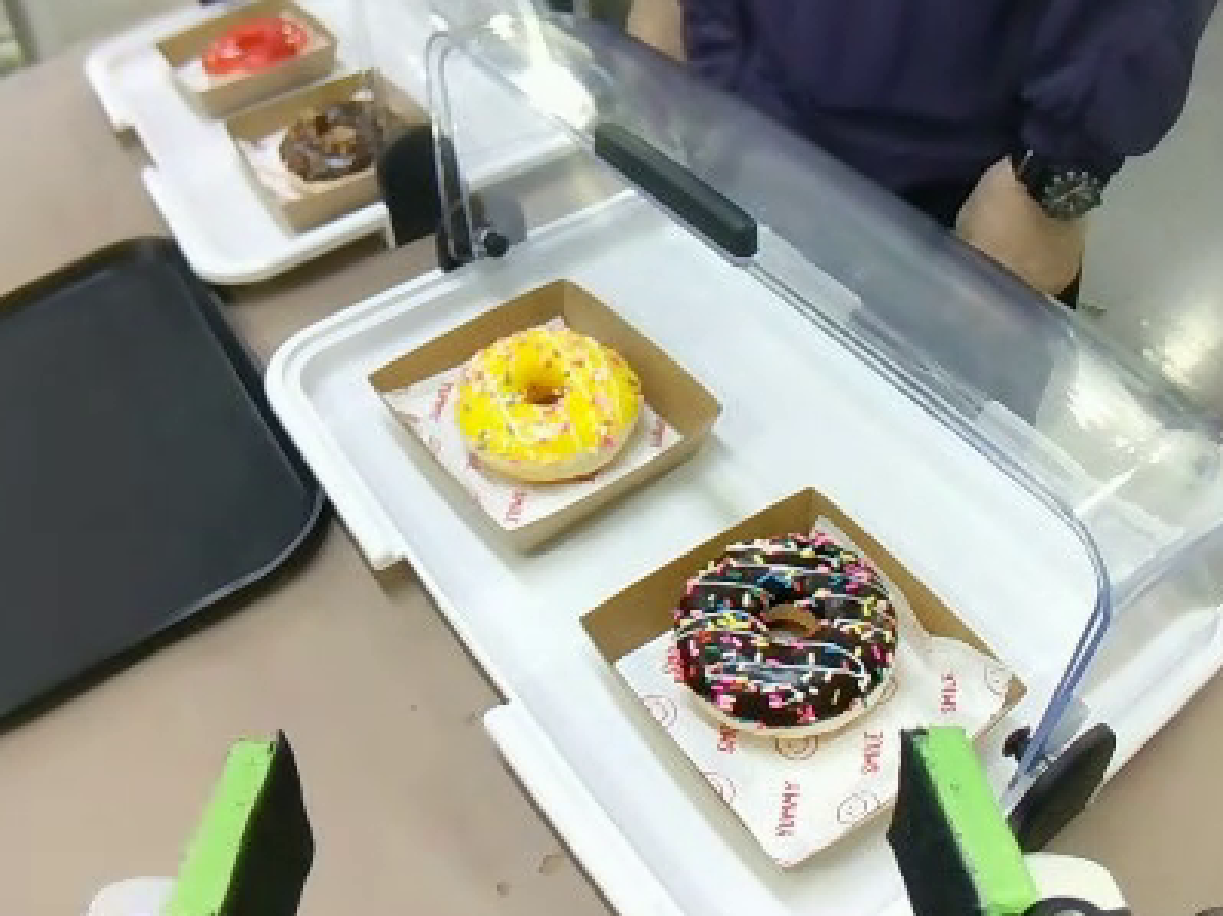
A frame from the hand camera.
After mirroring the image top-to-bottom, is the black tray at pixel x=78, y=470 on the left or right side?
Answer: left
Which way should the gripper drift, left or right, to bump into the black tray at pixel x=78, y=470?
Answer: left
